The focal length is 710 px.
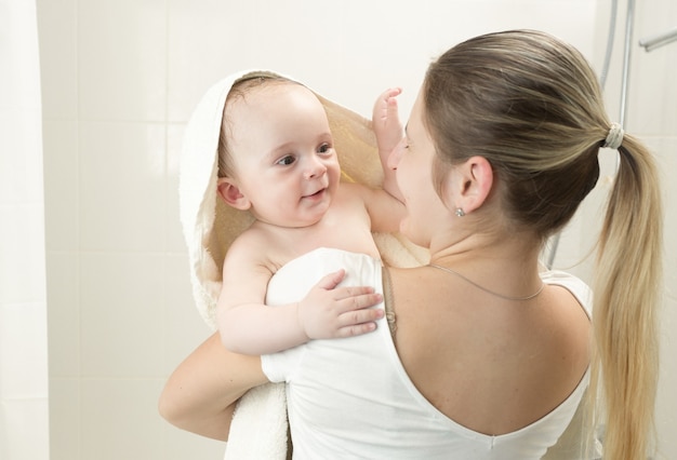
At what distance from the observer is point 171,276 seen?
2.02 meters

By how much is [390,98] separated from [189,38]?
37.5 inches

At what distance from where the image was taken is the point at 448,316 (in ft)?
2.62

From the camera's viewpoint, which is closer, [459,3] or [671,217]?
[671,217]

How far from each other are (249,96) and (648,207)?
1.93ft

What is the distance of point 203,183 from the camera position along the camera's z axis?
1.03m

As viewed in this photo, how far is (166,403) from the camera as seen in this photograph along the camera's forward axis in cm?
100

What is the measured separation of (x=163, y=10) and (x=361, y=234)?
1.10m

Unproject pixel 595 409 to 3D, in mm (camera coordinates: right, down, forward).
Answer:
(340, 239, 938)

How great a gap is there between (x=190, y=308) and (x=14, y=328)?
77 cm

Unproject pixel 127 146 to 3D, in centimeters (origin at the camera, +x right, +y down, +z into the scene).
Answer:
(-58, -23, 195)

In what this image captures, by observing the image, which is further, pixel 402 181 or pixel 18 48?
pixel 18 48

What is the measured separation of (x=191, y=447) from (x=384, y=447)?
1397 mm

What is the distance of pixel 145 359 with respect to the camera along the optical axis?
2.04 m

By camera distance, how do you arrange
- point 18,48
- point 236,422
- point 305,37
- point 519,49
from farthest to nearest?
point 305,37 → point 18,48 → point 236,422 → point 519,49

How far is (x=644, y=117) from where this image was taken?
160cm

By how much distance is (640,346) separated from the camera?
910 mm

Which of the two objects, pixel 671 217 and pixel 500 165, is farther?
pixel 671 217

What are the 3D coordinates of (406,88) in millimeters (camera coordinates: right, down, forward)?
(190, -400, 1991)

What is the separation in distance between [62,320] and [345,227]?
1.18 metres

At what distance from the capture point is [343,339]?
79 cm

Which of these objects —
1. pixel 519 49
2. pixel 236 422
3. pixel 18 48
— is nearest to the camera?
pixel 519 49

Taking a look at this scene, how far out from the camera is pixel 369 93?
1.98 meters
